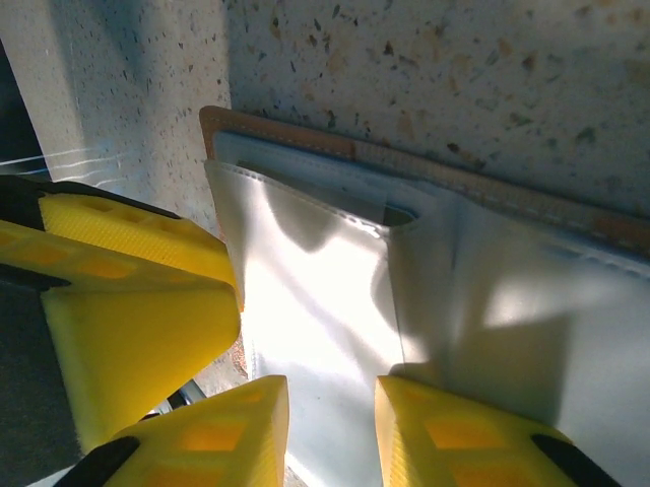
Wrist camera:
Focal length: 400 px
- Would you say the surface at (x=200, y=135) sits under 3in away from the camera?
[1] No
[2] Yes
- 1
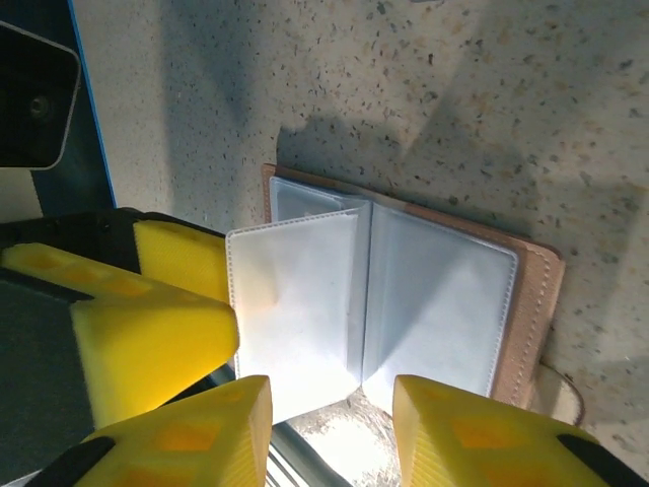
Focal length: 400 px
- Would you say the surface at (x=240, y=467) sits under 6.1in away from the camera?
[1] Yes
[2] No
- 1
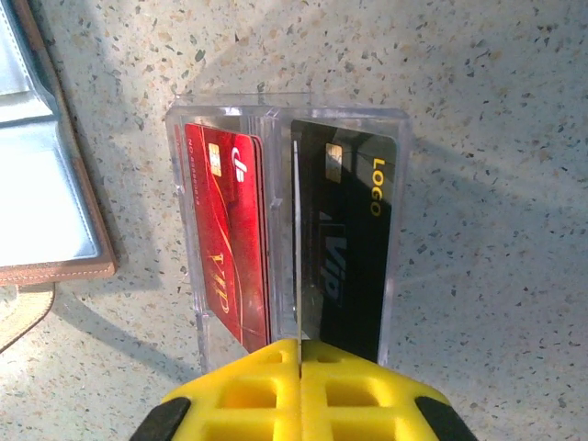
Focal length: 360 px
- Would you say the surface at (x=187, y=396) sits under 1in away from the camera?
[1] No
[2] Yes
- 1
